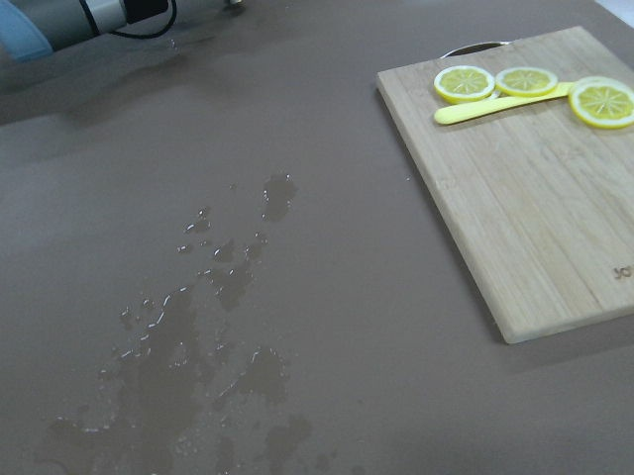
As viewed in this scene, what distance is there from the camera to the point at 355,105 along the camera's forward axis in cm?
50.5

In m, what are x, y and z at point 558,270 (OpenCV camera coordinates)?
(0.171, 0.025, 0.326)

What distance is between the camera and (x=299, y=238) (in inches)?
15.64

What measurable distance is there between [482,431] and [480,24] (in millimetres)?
498

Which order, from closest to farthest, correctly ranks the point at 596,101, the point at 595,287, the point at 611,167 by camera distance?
the point at 595,287, the point at 611,167, the point at 596,101

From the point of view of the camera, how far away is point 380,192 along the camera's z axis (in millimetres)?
419

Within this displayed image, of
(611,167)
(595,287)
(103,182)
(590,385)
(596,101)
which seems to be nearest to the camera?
(590,385)

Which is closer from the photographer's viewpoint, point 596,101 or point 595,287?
point 595,287

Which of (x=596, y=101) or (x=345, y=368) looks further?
(x=596, y=101)

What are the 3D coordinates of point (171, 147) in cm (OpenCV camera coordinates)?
(-16.0, -9.6, 50.0)

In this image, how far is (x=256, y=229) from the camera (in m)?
0.411

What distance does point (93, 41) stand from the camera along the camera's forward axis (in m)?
0.688

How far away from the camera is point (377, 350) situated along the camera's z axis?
0.325 metres

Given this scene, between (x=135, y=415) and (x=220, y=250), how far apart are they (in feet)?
0.476

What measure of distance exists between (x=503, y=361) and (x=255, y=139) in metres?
0.326

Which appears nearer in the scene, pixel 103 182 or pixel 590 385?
pixel 590 385

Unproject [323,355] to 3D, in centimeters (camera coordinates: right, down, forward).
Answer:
(0.4, 8.6, 32.7)

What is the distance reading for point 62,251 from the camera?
1.390 feet

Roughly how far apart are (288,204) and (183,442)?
215 mm

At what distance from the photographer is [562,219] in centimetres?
35.3

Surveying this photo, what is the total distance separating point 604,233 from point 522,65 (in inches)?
8.94

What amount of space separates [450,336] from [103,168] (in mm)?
393

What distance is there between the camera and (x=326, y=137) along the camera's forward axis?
47.9 cm
